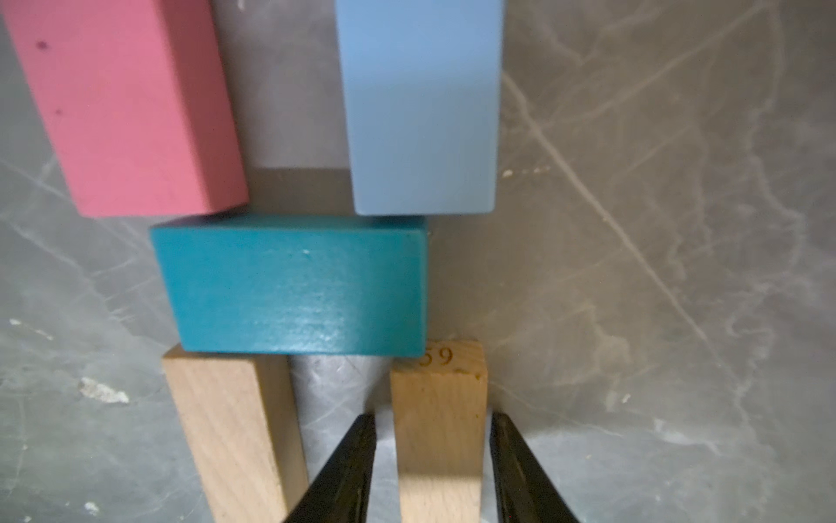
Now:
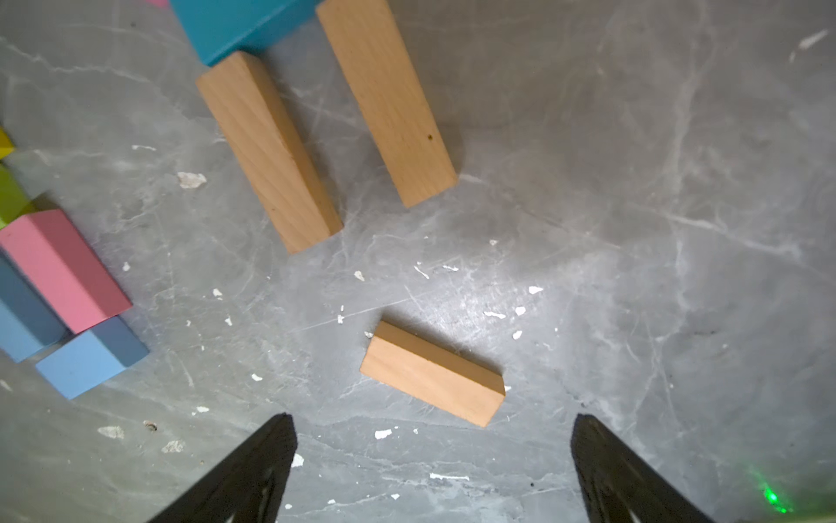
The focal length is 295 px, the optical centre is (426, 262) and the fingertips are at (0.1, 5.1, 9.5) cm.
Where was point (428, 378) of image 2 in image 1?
out of view
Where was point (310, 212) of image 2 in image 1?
out of view
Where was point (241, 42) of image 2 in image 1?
[260, 352]
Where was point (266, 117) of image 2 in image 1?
[261, 437]
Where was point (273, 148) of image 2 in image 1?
[255, 467]
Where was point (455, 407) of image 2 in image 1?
out of view
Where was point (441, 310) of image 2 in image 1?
out of view
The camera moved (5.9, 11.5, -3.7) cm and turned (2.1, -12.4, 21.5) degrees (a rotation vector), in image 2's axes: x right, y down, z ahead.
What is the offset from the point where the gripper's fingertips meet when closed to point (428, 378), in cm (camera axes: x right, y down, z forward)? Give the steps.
Match in image 1: out of view, so can't triangulate
Depth ≈ 15.4 cm
Right of the camera ≈ 0.1 cm
Down from the camera ≈ 5.6 cm
Offset = (right, down, depth) − fingertips = (0.1, 5.6, 15.4) − (0.1, 5.1, 9.5) = (0.0, 0.5, 5.9) cm
Is that point where the fingertips would close? no
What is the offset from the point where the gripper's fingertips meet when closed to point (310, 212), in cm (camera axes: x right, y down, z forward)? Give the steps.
Match in image 1: out of view, so can't triangulate
Depth ≈ 13.4 cm
Right of the camera ≈ -5.3 cm
Down from the camera ≈ -2.1 cm
Offset = (right, down, depth) − fingertips = (-5.3, -2.1, 13.4) − (0.1, 5.1, 9.5) = (-5.4, -7.2, 3.9) cm
Is that point where the fingertips would close? no
